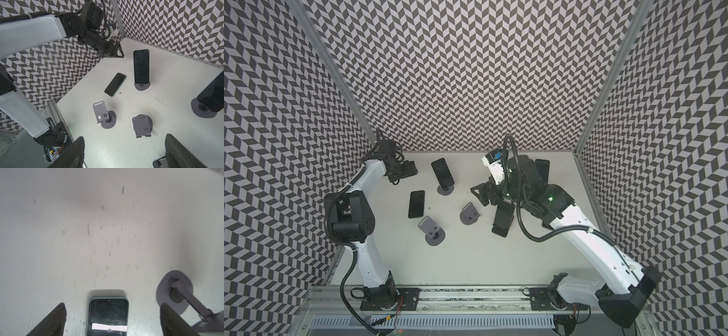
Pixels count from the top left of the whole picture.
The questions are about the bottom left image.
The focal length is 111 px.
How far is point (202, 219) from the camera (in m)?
0.246
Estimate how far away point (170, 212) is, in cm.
23.0
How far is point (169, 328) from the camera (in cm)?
7.8
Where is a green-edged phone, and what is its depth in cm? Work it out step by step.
Position in the image: (108, 315)
Endpoints: (87, 316), (127, 316)
Size in pixels = 127 - 87 = 40 px
Physical size ≈ 7.1 cm
Distance from the camera = focal length × physical size / size in pixels = 111 × 7.1 / 40 = 19.7 cm
